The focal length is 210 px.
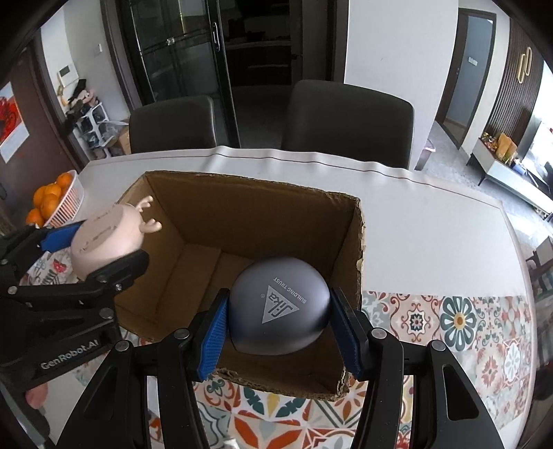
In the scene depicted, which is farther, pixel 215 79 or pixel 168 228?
pixel 215 79

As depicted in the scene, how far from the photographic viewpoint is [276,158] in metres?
0.440

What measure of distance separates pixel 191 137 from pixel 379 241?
53.1 centimetres

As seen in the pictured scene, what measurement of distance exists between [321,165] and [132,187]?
0.353 m

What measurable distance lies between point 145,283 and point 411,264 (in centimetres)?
39.2

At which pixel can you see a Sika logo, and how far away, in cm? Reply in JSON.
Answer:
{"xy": [278, 307], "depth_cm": 9.9}

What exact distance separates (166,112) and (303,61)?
41.05 inches

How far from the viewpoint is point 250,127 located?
74.04 inches

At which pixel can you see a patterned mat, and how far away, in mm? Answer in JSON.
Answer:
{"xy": [449, 321], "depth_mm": 231}

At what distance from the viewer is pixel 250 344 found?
96mm

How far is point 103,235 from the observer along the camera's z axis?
0.110 m

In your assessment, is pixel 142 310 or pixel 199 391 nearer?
pixel 199 391

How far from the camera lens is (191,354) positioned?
0.220 ft

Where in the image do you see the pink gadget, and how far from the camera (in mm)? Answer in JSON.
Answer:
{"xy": [107, 242], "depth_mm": 105}

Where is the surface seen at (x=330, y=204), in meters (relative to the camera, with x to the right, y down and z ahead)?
(0.042, -0.027, 0.168)

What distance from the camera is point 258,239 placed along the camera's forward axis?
0.797 ft

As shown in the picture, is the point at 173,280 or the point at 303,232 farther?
the point at 173,280

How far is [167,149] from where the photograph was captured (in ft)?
1.779

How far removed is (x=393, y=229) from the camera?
329 mm

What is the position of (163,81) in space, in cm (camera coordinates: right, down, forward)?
(-86.2, -116.1, 108.5)
